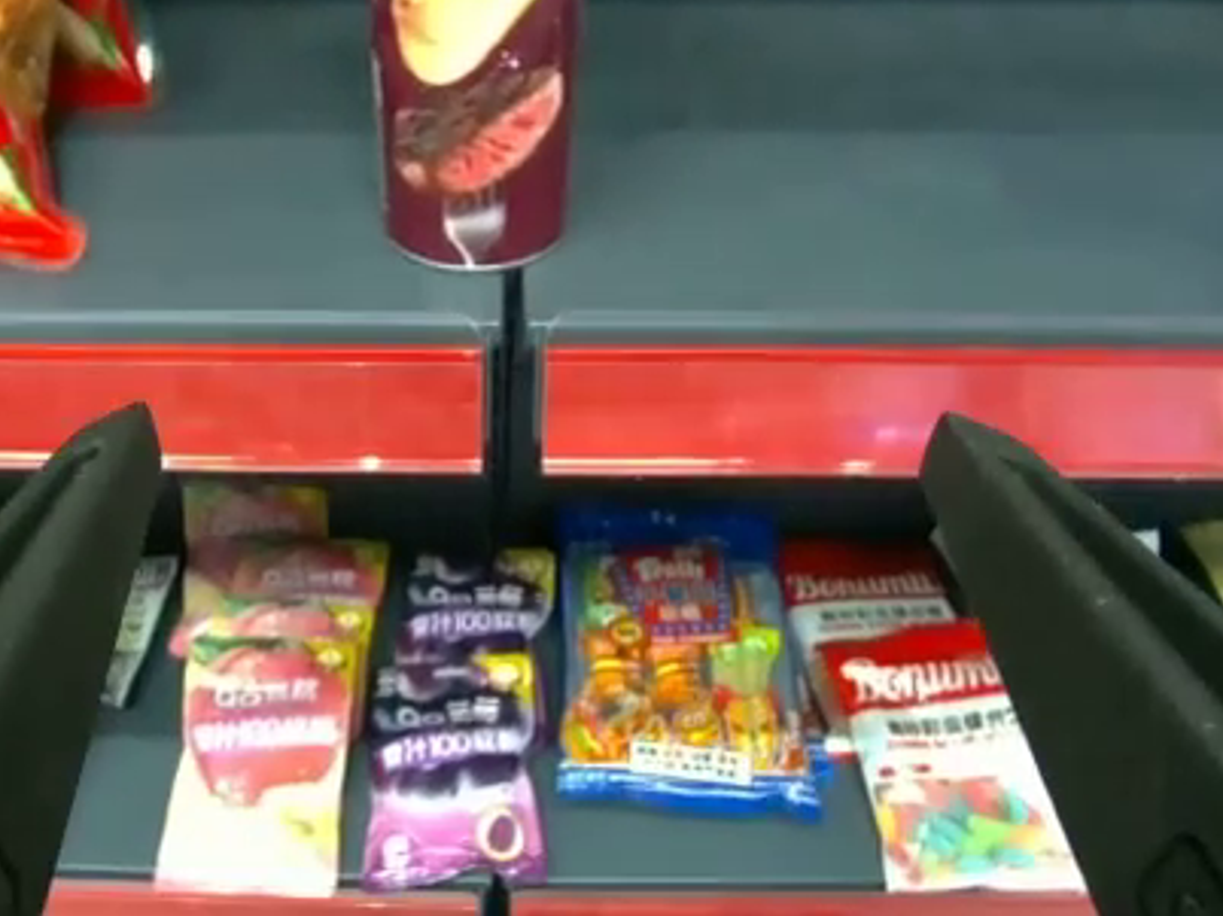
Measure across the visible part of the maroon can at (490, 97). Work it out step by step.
True size ≈ 6.0 cm
Edge pixels: (378, 97), (573, 97)
Size in the image = 573 - 378 = 195 px
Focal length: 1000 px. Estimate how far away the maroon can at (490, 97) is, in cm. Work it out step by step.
Depth = focal length × true size / size in the image = 1000 × 6.0 / 195 = 30.8 cm
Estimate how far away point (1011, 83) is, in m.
0.442
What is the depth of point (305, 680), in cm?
65.3
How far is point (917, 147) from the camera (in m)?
0.398
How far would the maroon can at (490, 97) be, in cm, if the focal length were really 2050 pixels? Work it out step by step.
Depth = focal length × true size / size in the image = 2050 × 6.0 / 195 = 63.1 cm
